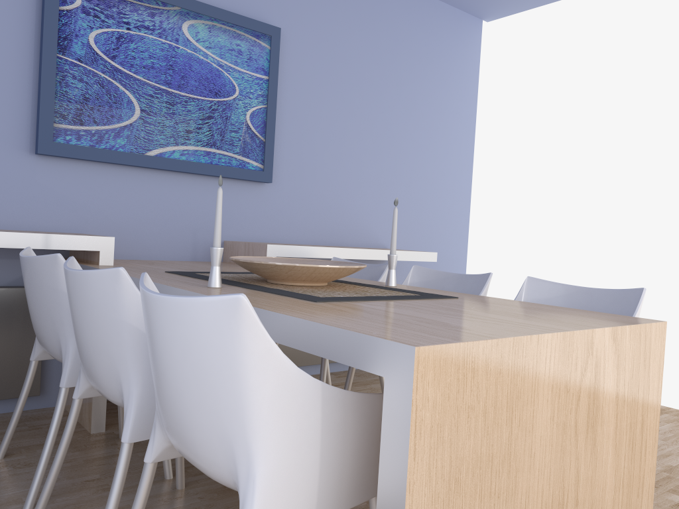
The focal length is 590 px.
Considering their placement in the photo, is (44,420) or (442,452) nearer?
(442,452)

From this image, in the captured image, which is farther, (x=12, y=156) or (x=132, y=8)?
(x=132, y=8)

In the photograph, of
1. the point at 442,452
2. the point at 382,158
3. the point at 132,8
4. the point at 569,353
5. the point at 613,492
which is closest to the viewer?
the point at 442,452

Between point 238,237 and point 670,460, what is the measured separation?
2421mm

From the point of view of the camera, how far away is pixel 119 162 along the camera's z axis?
2.89m

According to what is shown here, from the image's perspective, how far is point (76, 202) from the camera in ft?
9.32

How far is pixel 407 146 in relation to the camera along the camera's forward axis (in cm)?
423

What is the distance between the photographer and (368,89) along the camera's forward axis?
3968mm

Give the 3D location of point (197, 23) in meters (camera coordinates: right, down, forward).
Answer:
(-0.75, -1.22, 3.10)

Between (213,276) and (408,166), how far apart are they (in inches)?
106

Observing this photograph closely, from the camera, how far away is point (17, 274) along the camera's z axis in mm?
2697

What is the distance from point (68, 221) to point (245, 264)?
4.32 feet

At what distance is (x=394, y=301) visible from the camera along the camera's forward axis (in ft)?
5.66

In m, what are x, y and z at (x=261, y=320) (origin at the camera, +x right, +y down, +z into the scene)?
(-0.18, 0.15, 1.36)

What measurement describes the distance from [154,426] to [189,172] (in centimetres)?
202

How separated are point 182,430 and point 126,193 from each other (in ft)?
7.01

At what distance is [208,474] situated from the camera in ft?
3.62

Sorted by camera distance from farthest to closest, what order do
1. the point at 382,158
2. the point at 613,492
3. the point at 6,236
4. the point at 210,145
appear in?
1. the point at 382,158
2. the point at 210,145
3. the point at 6,236
4. the point at 613,492

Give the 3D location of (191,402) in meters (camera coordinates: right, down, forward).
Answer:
(-0.27, 0.27, 1.06)

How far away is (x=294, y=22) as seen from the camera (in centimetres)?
356

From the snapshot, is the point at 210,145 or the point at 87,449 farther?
the point at 210,145

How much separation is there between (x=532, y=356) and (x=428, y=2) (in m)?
3.70

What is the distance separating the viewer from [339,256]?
3301 millimetres
